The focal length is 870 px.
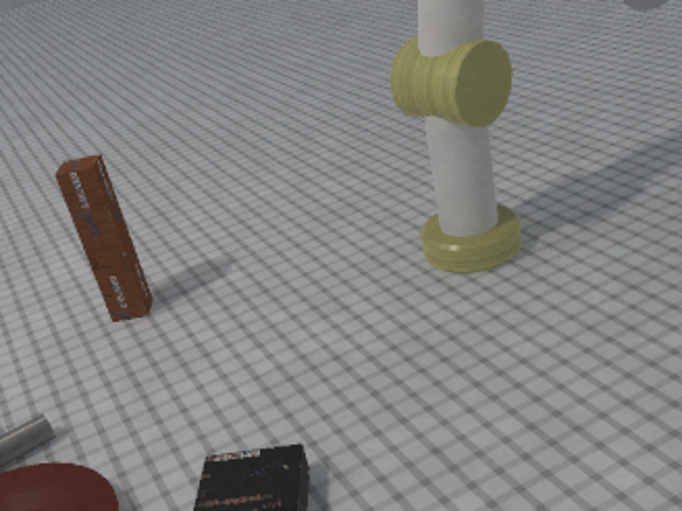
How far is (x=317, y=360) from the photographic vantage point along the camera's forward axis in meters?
0.856

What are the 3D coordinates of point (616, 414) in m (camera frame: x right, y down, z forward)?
(0.225, 0.130, 0.703)

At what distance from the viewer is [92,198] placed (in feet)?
3.070

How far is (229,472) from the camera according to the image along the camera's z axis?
0.682 meters

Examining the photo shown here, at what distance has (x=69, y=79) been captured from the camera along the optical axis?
7.064 feet

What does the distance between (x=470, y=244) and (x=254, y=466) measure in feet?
1.223

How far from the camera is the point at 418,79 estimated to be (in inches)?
34.67

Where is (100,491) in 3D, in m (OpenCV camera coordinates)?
(-0.202, 0.199, 0.713)

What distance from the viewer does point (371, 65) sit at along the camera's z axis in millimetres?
1737

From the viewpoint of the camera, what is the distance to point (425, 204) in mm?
1126

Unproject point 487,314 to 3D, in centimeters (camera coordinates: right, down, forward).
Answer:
(14.7, 6.0, 87.0)

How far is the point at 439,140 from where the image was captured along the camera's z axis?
2.978 ft

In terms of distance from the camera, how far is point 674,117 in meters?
1.216
